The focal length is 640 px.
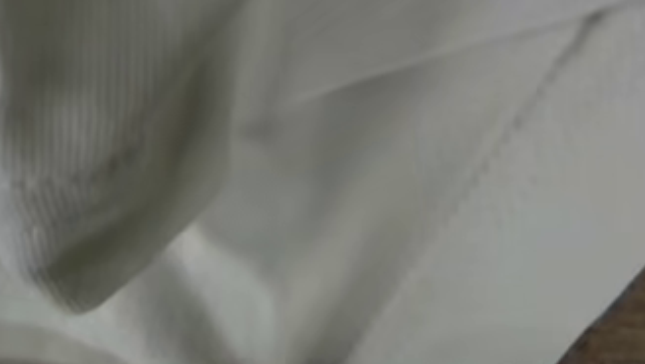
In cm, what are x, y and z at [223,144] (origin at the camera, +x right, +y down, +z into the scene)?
(-1.4, -0.5, 8.9)

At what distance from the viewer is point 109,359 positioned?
9.8 cm

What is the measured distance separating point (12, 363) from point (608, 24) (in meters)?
0.10

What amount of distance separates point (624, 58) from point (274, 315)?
5.8 cm

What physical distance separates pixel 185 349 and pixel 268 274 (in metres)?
0.02

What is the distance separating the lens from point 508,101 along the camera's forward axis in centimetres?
8.5

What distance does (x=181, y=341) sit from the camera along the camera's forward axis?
9.5 centimetres

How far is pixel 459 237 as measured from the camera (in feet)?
0.29

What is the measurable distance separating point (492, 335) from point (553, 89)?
0.03m

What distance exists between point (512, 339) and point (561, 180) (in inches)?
0.91

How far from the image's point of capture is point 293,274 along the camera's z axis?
0.09 meters

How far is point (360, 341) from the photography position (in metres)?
0.09

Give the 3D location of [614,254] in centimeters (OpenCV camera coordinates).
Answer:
(3.8, 1.0, 8.6)

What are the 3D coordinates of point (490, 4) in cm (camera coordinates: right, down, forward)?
(2.1, -2.2, 8.2)

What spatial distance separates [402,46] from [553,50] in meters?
0.02

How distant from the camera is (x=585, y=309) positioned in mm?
88

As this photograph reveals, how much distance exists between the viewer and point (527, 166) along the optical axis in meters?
0.09

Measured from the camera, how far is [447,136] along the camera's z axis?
0.09m
